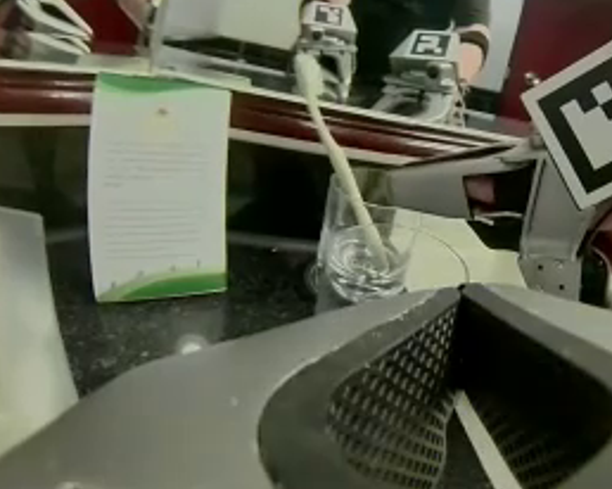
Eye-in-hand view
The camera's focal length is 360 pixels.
Camera-to-point 542,55 range? No need to be exact.
Answer:
1.36 m
Distance from point 145,148 to point 542,55? No need to be exact.
Answer:
1.90 m
Answer this for the image: point 219,399 closer to the camera than point 131,202? Return a boolean.
Answer:
true
Estimate depth: point 504,214. No need to be exact.
Answer:
0.19 m
From the camera's point of view, is point 183,41 or point 145,148 farther away?
Answer:
point 183,41
Let me know the depth of point 281,13. No need to be exact.
Answer:
1.45 m
Say how far point 219,399 is from point 183,41. No need to be exact.
Answer:
1.33 m
